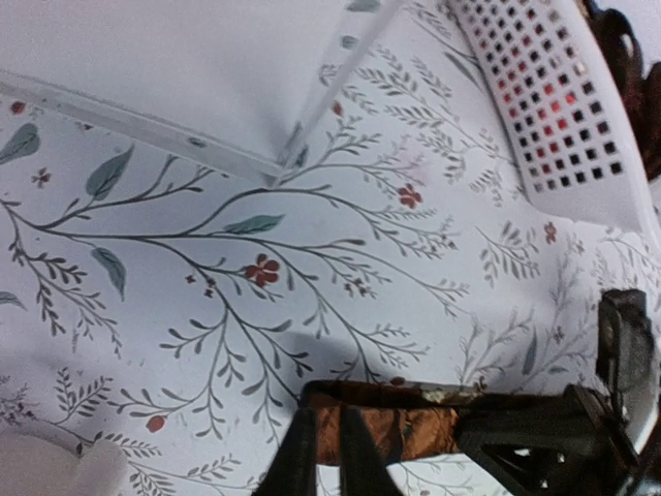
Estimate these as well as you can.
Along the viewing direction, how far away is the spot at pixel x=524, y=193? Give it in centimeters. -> around 22.2 cm
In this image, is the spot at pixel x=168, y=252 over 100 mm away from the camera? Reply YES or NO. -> YES
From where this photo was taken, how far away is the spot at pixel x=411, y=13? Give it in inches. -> around 8.2 in
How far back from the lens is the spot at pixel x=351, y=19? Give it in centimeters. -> around 19.3 cm
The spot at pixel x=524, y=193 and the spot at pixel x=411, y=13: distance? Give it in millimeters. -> around 151 mm
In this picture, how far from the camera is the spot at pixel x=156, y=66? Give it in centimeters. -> around 12.3 cm
